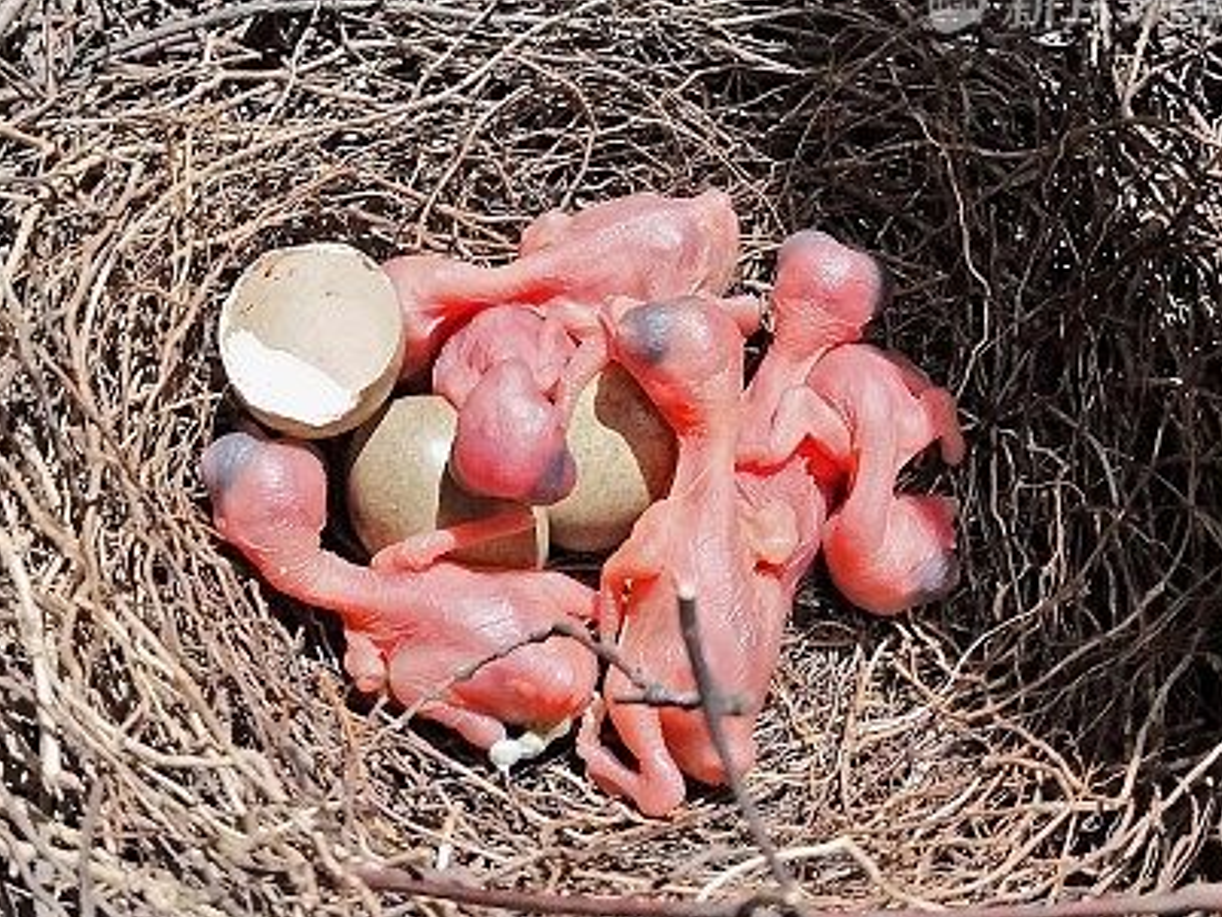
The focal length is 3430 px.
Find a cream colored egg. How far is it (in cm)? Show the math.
Position in the image: (425, 485)
Opposite edges: (355, 437), (540, 565)
Size in pixels = √((540 - 355)² + (565 - 437)²) = 225 px
Real size ≈ 3.0 cm
Depth = focal length · real size / size in pixels = 3430 · 3.0 / 225 = 45.7 cm
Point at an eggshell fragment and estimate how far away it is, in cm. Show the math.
Position in the image: (312, 339)
Opposite edges: (300, 437), (321, 248)
Size in pixels = √((321 - 300)² + (437 - 248)²) = 190 px
Real size ≈ 2.5 cm
Depth = focal length · real size / size in pixels = 3430 · 2.5 / 190 = 45.1 cm
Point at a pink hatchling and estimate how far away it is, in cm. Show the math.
Position in the image: (412, 604)
Opposite edges: (202, 464), (577, 714)
Size in pixels = √((577 - 202)² + (714 - 464)²) = 451 px
Real size ≈ 5.8 cm
Depth = focal length · real size / size in pixels = 3430 · 5.8 / 451 = 44.1 cm
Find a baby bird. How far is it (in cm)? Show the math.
Position in the image: (696, 559)
Opposite edges: (671, 808), (708, 297)
Size in pixels = √((708 - 671)² + (808 - 297)²) = 512 px
Real size ≈ 6.6 cm
Depth = focal length · real size / size in pixels = 3430 · 6.6 / 512 = 44.2 cm
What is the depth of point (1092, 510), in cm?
45.0
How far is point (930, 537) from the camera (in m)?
0.458
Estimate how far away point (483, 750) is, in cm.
44.2
